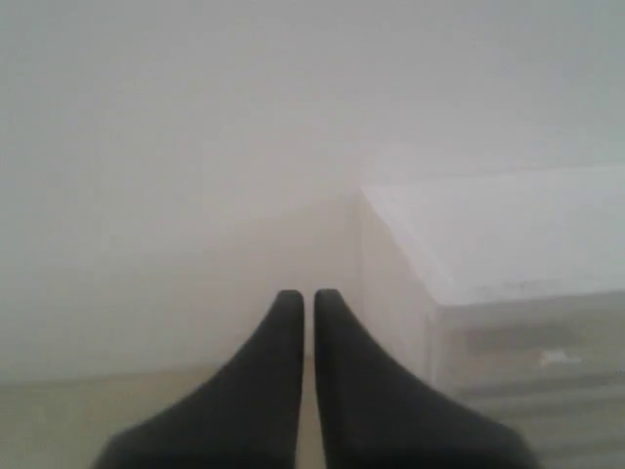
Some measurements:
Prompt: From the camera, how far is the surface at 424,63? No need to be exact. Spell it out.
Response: Forty-eight centimetres.

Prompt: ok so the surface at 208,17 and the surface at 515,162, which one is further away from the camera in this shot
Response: The surface at 515,162.

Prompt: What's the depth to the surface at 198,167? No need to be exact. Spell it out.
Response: Fifty-one centimetres.

